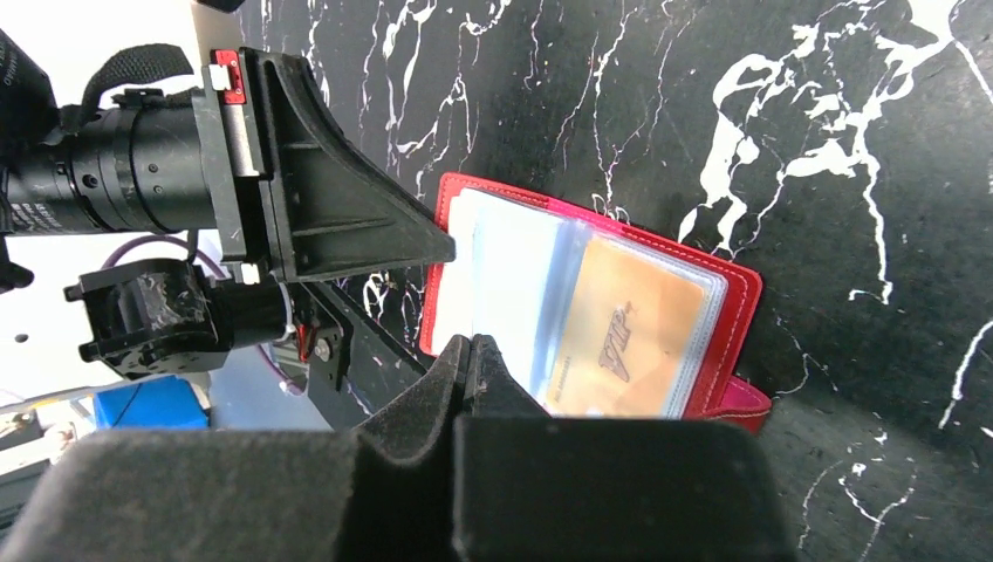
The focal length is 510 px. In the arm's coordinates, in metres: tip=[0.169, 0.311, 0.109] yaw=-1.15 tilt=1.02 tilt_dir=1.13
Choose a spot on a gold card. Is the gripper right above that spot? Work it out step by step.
Gold card: at (636, 307)
Where the gripper would land: (625, 305)
Gap right in the picture ≈ 0.005 m
Gap up in the picture ≈ 0.000 m
Picture right, in the arm's axes = (cos(yaw), sin(yaw)) = (cos(-1.15), sin(-1.15)) = (0.408, -0.913)
Picture up, in the arm's axes = (-sin(yaw), cos(yaw)) = (0.913, 0.408)
Move = gap right * picture right + gap up * picture up = 0.005 * (0.408, -0.913) + 0.000 * (0.913, 0.408) = (0.002, -0.005) m
New position = tip + move = (0.169, 0.311) + (0.002, -0.005) = (0.171, 0.306) m
Distance to move = sqrt(0.002^2 + (-0.005)^2) = 0.005 m
Lined up (within 0.02 m)? 0.005 < 0.02, so yes
